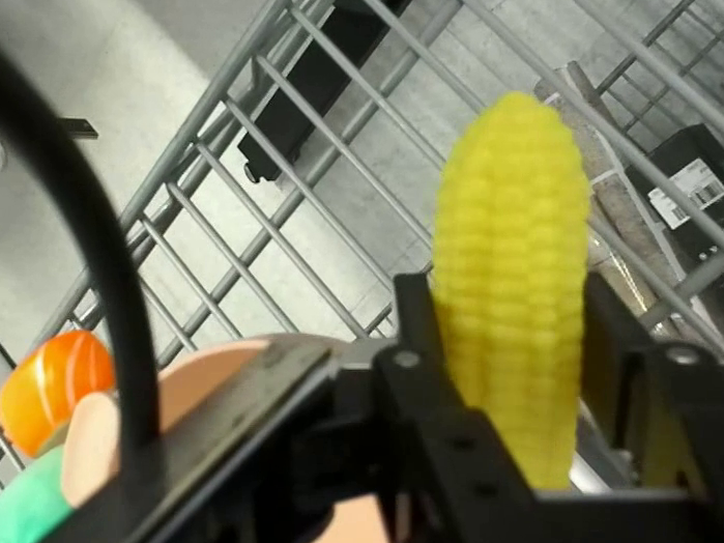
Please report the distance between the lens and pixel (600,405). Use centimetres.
14.6 cm

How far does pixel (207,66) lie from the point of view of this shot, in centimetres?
111.8 cm

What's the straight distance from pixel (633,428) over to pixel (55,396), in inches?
8.9 in

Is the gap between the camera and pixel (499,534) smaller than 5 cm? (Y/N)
N

